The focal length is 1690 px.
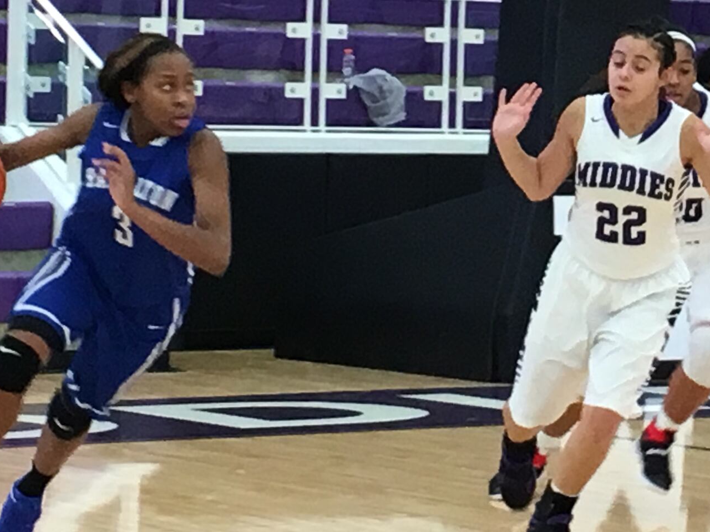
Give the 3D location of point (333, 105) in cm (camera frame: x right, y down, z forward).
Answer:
(-14, -102, 1069)

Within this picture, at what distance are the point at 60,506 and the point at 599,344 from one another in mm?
1823

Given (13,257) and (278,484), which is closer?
(278,484)

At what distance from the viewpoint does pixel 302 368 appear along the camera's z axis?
9977mm

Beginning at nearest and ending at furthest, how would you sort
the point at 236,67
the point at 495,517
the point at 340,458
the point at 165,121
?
the point at 165,121 → the point at 495,517 → the point at 340,458 → the point at 236,67

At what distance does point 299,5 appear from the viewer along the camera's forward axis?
10782 millimetres

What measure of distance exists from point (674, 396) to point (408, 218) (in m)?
3.68

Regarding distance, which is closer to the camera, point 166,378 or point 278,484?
point 278,484

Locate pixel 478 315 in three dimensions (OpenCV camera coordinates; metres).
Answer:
(0.68, 0.27, 9.33)

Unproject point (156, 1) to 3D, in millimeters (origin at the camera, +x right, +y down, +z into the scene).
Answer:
(-1195, -1588, 10159)

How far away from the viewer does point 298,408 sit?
8.14 meters

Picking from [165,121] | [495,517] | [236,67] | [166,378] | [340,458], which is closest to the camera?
[165,121]

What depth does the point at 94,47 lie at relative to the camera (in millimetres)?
9542

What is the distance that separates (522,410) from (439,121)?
5894mm

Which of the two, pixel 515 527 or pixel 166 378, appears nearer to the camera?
pixel 515 527

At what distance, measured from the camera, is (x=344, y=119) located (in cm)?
1073

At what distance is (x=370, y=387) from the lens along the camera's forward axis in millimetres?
9117

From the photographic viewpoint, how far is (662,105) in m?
5.12

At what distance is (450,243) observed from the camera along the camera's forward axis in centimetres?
953

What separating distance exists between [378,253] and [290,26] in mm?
1698

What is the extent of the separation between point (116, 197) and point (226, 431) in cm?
320

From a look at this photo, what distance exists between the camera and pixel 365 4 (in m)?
11.5

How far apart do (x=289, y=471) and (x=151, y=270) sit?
1.90 metres
